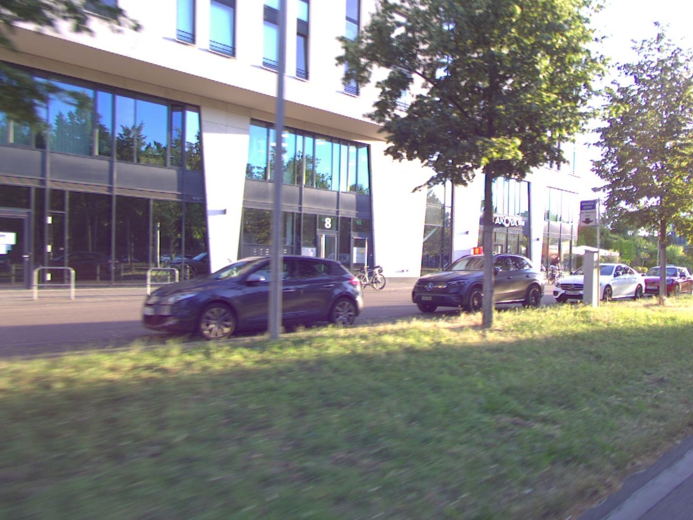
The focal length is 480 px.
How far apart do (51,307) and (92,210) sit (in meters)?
6.02

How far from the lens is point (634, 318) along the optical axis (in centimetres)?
1085

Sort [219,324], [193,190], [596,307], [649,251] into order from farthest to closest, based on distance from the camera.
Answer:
[649,251] → [193,190] → [596,307] → [219,324]

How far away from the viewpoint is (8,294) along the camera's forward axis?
46.4 ft

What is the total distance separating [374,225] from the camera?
81.6 feet

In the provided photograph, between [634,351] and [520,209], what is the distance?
1098 inches

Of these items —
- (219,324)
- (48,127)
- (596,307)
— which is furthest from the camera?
(596,307)

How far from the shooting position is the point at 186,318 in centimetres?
770

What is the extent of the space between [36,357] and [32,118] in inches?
106

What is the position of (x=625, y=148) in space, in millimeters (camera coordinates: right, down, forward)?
(9508, -3652, 16018)

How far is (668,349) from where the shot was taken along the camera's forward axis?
717 cm

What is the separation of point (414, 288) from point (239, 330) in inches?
218

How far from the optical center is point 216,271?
9.28 metres

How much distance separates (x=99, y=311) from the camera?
11.5 metres

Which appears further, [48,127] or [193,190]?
[193,190]

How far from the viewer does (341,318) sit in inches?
374

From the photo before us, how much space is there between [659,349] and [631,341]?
147 centimetres

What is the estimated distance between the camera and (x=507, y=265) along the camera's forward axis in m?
13.6

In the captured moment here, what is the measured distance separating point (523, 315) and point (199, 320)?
6981 mm

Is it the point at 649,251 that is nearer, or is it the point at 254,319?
the point at 254,319

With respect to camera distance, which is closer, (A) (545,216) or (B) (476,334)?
(B) (476,334)

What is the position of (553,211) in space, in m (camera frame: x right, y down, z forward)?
(15.80, -3.58, 35.88)

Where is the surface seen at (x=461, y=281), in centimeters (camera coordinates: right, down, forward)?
(295, 52, 1215)
